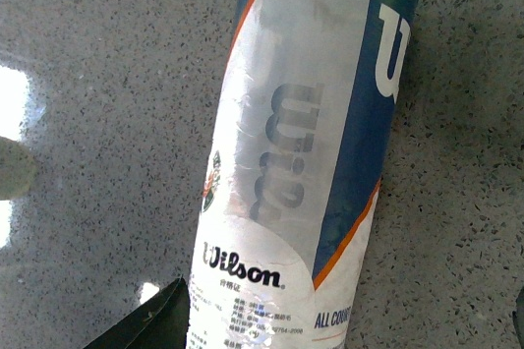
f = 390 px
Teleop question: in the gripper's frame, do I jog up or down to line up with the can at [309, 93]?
up
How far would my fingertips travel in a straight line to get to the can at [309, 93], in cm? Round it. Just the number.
7
